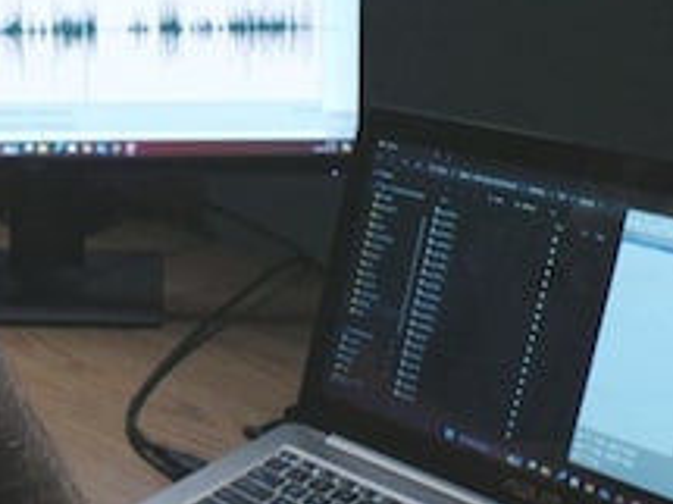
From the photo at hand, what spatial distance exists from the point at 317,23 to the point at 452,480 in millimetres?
432

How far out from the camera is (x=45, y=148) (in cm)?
109

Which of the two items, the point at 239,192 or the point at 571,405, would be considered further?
the point at 239,192

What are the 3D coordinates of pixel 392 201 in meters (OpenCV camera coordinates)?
(0.04, -0.03, 0.86)

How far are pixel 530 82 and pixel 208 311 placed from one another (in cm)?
35

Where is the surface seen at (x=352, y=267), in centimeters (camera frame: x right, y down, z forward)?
(1, 1, 88)

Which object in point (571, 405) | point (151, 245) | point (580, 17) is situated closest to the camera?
point (571, 405)

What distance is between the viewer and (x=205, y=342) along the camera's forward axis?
1.09m

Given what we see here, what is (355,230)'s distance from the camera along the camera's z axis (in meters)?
0.87

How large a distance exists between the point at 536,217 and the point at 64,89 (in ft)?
1.55

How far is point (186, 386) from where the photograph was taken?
100 centimetres

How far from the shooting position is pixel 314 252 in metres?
1.28

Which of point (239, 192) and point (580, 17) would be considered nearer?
point (580, 17)

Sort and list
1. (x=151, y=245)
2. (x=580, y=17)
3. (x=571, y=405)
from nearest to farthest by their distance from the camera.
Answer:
(x=571, y=405), (x=580, y=17), (x=151, y=245)

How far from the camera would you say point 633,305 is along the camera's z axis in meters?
0.77

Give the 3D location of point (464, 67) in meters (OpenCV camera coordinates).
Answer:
(0.11, -0.16, 1.11)

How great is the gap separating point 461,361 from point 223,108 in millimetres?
370

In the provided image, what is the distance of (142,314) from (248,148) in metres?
0.18

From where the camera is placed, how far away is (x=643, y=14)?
100 centimetres

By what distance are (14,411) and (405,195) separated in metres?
0.39

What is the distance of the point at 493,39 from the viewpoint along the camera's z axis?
3.57ft

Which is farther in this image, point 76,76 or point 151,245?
point 151,245

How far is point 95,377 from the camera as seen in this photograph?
101 centimetres
